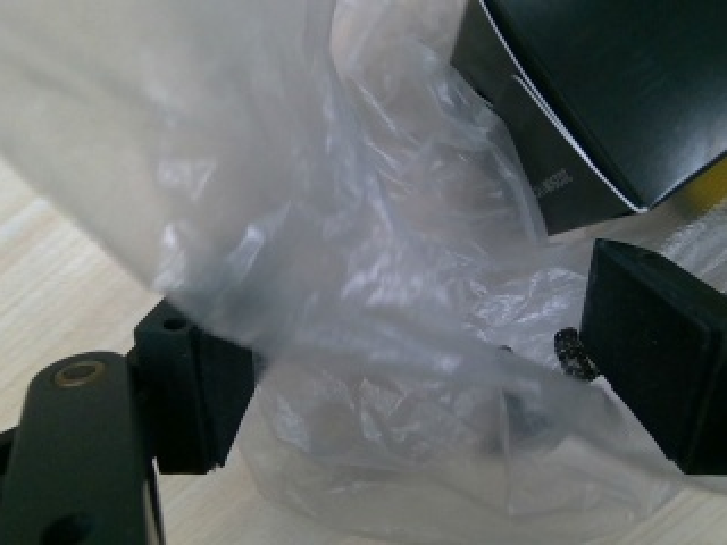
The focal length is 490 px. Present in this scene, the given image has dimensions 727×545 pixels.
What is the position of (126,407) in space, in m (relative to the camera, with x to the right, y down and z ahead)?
(-0.030, 0.017, 0.064)

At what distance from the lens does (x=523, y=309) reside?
12.1 cm

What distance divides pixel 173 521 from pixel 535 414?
101 mm

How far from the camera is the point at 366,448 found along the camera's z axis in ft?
0.401

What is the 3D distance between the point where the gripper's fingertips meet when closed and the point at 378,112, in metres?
0.051

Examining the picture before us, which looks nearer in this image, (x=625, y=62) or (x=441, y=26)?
(x=625, y=62)

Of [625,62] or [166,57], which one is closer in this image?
[625,62]

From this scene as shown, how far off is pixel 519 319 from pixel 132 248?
0.099 m

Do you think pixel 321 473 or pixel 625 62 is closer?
pixel 625 62

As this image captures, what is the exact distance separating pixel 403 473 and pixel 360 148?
0.270 ft

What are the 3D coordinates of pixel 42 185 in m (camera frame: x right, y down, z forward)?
(-0.088, -0.024, 0.140)

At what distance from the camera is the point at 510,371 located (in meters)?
0.120

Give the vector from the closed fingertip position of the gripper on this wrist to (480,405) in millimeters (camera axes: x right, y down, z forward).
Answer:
(12, 26, 9)

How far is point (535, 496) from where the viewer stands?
0.122 metres

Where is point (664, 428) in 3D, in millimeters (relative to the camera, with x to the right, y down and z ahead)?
(49, 25, 76)

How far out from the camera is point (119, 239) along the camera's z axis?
0.132 m

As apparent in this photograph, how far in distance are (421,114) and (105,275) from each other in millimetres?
95

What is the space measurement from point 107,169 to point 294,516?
0.101 meters

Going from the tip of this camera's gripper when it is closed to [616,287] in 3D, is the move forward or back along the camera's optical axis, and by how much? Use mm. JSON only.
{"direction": "back", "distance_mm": 25}

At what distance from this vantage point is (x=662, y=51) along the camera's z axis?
3.38 inches

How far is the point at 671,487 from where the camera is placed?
0.390ft

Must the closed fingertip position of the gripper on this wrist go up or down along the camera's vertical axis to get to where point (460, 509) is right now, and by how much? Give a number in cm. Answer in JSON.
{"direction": "down", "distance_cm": 5.3}

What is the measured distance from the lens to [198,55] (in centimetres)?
12.1

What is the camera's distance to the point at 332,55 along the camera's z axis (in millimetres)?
125
